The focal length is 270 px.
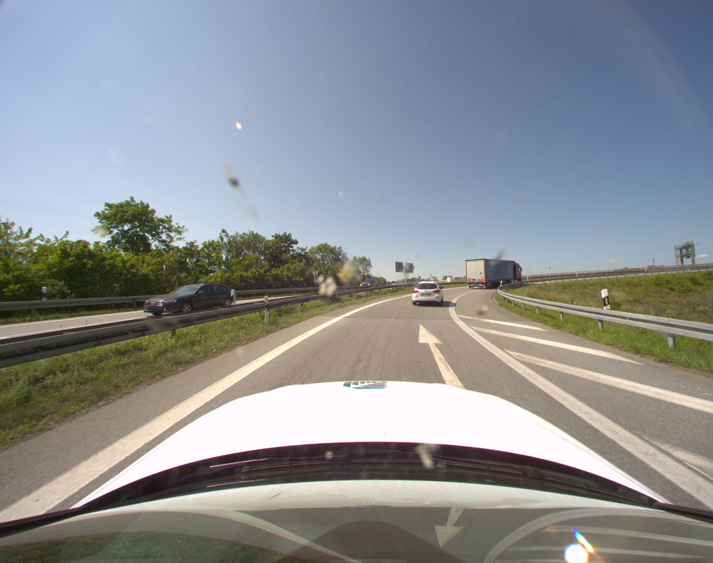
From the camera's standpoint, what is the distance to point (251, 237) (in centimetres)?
3761

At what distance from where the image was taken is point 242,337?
691 cm

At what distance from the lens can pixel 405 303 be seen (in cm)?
1742

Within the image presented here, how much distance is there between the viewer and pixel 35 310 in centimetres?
1294

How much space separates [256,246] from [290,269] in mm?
5981

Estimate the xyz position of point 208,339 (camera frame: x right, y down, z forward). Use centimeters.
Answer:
(-365, 141, 637)

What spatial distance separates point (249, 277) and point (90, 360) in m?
23.7

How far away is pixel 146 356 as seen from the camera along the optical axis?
5323mm

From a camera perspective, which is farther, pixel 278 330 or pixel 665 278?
pixel 665 278

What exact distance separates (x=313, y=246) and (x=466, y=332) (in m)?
48.7

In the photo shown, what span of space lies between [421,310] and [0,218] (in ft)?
86.2

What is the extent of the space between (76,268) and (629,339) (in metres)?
22.8

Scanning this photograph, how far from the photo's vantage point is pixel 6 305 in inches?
401

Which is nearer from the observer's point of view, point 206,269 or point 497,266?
point 206,269

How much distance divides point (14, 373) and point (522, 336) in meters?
10.3

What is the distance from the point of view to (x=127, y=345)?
5.69m

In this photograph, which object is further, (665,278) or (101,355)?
(665,278)

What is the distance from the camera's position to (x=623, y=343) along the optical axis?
6076mm

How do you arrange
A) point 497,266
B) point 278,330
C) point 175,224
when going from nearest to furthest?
point 278,330 → point 175,224 → point 497,266

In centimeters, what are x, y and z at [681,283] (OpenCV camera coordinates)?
(5405, 56, 4504)

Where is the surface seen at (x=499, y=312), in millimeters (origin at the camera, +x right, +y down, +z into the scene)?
(6615, 1551, 12836)

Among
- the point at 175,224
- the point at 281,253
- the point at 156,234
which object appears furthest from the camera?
the point at 281,253

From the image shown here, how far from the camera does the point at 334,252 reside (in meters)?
52.6
